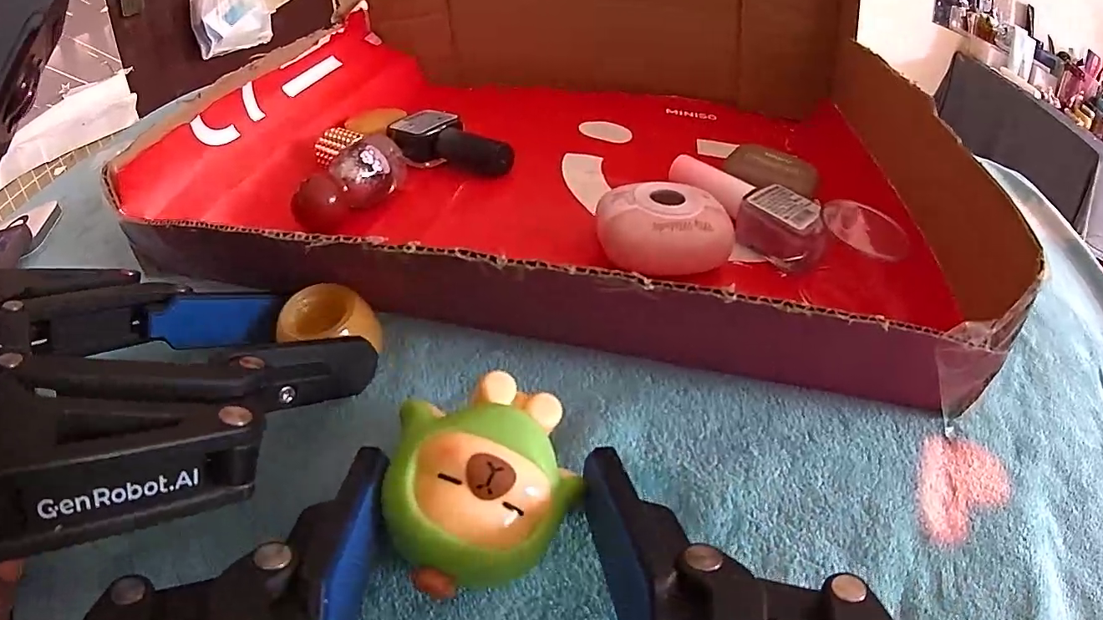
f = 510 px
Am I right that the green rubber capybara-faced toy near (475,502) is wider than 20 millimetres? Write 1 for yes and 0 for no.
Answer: 1
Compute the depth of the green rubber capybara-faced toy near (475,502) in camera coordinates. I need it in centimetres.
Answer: Around 9.5 centimetres
